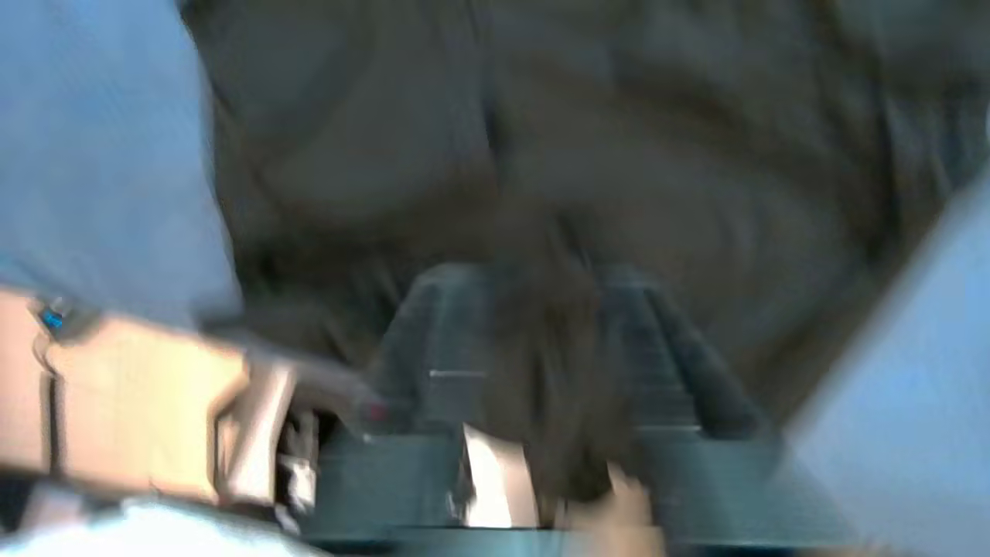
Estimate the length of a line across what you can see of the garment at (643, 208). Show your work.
Real span: about 41.7 cm
Edges: (221, 208), (939, 208)
Span in the image = 939 - 221 = 718 px
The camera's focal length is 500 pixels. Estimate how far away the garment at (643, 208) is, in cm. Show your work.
Distance from the camera = focal length * real span / span in the image = 500 * 41.7 / 718 = 29.0 cm
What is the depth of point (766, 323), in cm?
28.4
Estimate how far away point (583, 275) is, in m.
0.286
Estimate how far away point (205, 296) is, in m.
0.358
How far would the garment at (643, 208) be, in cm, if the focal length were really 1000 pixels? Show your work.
Distance from the camera = focal length * real span / span in the image = 1000 * 41.7 / 718 = 58.1 cm
